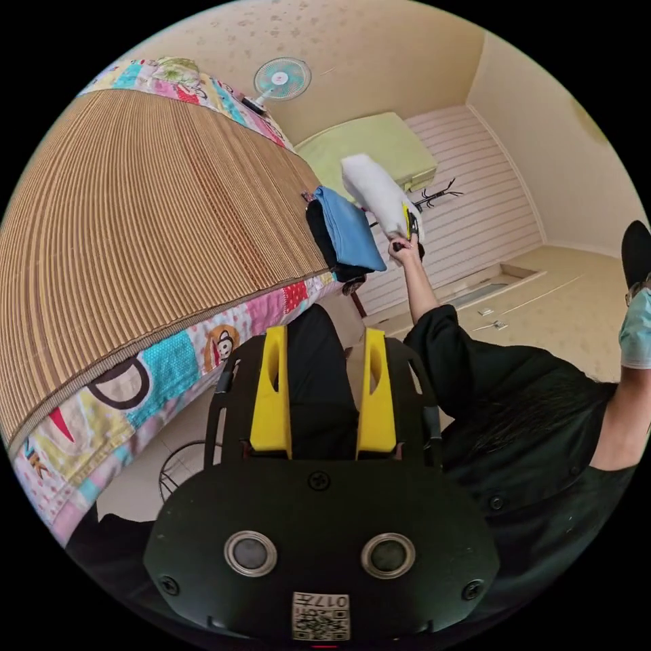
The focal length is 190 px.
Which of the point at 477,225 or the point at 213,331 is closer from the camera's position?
the point at 213,331

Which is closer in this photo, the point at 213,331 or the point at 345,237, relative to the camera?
the point at 213,331

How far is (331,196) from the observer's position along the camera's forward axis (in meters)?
0.614

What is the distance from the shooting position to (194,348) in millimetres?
203

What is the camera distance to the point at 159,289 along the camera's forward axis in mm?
176

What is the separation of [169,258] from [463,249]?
8.515 feet

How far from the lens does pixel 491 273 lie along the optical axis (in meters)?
1.785

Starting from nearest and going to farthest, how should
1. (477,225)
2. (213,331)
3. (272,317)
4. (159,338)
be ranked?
1. (159,338)
2. (213,331)
3. (272,317)
4. (477,225)

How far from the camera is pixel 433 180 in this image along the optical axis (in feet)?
5.116

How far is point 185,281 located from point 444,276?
98.23 inches

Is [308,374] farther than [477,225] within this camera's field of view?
No

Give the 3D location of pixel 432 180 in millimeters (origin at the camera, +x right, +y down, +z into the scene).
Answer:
(1177, -1683, 1524)

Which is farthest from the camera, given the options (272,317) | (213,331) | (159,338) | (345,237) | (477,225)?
(477,225)

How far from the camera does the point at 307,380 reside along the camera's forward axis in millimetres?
384

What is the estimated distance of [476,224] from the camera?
5.342ft

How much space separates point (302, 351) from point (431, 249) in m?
2.228

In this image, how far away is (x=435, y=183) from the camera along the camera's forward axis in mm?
1568

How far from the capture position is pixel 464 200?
1552mm

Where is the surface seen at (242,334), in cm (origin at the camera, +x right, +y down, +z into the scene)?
(-12.8, 0.4, 27.5)

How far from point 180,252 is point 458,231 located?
8.357ft

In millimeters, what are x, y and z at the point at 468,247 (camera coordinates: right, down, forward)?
(1682, -998, 1781)

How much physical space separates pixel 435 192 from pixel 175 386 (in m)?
2.560

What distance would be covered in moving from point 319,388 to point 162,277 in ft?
1.095
